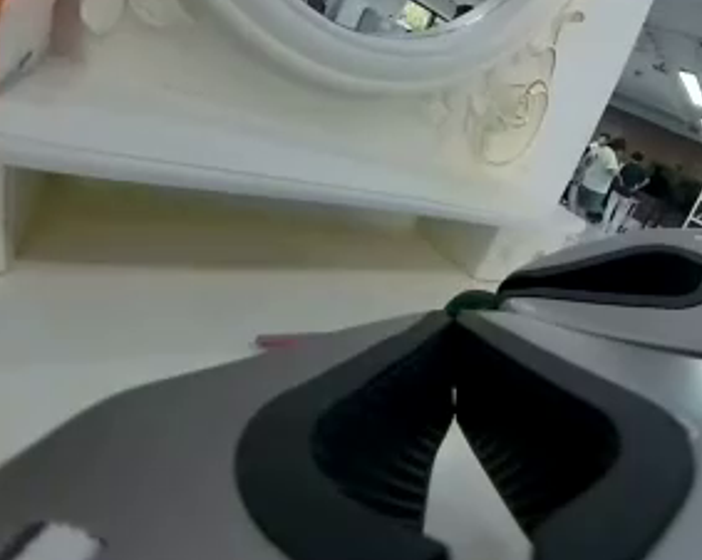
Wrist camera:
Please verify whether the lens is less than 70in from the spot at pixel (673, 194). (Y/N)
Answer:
N.
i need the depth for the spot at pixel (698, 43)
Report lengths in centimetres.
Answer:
203.1cm.
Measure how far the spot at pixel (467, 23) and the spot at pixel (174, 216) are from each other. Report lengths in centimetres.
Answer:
34.4cm.
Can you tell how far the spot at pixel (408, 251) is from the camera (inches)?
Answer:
16.0in.
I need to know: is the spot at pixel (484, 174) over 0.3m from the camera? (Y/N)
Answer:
Y.
